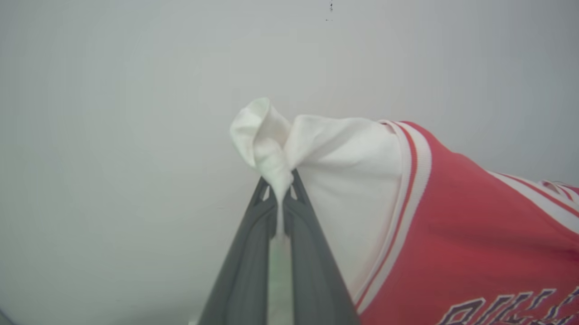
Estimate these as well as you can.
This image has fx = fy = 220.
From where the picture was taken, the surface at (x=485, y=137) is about 416 mm away.
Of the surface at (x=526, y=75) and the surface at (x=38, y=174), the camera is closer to the surface at (x=38, y=174).
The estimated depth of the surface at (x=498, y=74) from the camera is 377 mm.
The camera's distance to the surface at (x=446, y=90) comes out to 382 mm.
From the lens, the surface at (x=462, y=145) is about 418 mm away.
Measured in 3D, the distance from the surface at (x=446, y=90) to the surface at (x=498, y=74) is 103 mm.
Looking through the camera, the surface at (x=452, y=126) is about 403 mm away.
